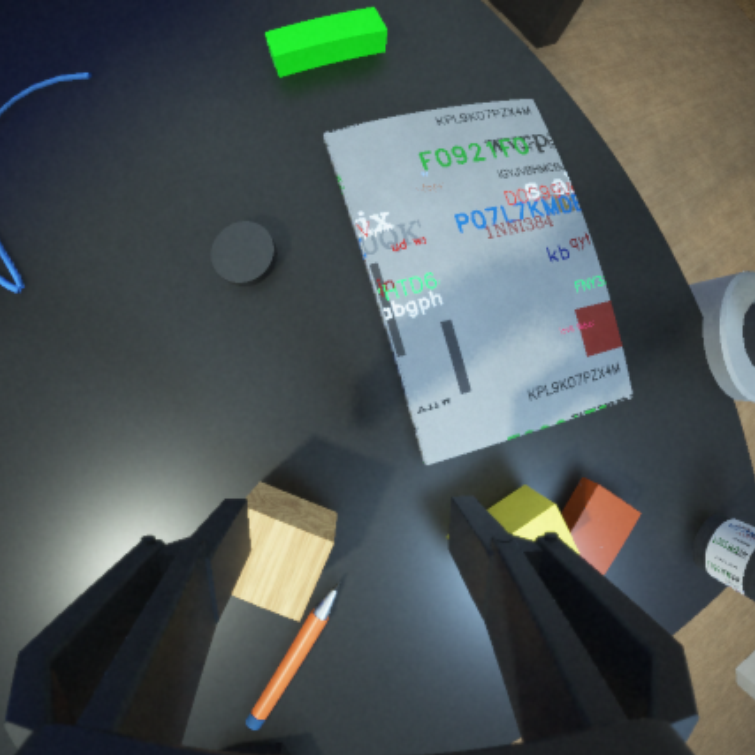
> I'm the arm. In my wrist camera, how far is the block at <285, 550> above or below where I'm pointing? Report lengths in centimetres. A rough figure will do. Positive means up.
-2
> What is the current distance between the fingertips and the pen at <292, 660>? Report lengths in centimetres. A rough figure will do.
13
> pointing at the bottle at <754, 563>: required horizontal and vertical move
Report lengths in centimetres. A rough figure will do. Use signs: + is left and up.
-24, -5
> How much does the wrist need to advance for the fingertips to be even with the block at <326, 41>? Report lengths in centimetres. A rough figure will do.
7
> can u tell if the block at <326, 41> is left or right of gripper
left
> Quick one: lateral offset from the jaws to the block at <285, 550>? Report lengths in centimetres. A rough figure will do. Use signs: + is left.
+3
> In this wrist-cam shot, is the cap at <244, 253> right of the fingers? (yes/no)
no
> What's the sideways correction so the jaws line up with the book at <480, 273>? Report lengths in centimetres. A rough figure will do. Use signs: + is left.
-7
